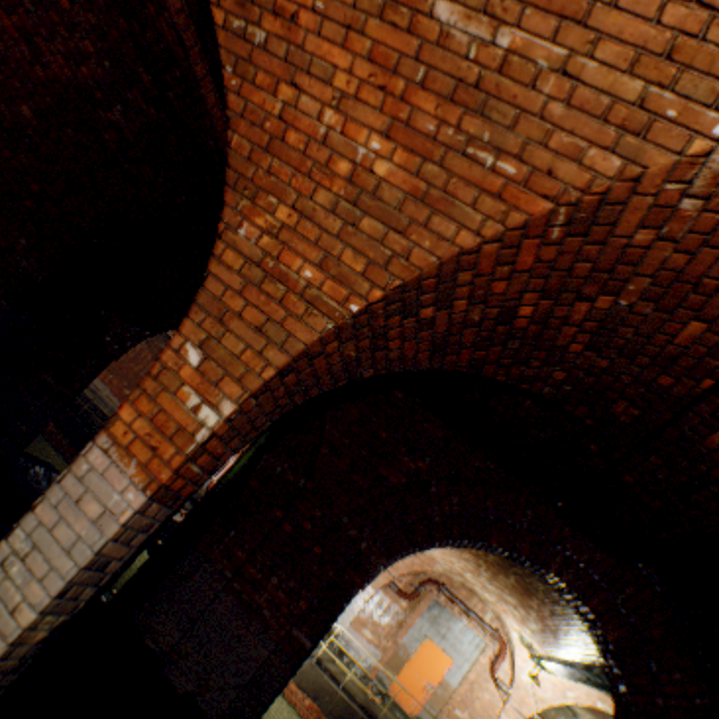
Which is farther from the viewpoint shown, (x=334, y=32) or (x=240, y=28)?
(x=240, y=28)

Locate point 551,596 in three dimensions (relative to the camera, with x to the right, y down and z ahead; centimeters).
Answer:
(348, 437, 1269)

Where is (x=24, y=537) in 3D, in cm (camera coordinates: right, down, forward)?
(-174, 91, 314)

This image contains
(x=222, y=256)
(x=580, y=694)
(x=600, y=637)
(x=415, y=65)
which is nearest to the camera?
(x=415, y=65)

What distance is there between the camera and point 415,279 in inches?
124

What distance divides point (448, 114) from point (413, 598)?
68.0 feet

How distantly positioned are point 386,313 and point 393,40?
4.39ft

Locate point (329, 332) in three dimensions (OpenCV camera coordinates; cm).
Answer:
(-18, -15, 329)

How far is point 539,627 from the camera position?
1606 centimetres

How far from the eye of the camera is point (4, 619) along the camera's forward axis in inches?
118

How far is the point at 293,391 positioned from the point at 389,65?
1.83m

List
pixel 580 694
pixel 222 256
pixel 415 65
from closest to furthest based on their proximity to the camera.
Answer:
1. pixel 415 65
2. pixel 222 256
3. pixel 580 694

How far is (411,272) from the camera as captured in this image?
3.09 meters

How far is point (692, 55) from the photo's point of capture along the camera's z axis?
87.8 inches

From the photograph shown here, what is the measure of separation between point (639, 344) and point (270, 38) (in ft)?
8.84

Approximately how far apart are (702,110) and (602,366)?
2.15 meters

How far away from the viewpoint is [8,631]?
117 inches

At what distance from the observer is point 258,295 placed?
338 centimetres

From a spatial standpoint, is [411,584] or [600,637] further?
[411,584]

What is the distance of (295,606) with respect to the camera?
292 inches

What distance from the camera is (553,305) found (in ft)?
11.8

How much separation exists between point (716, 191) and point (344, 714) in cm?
1910
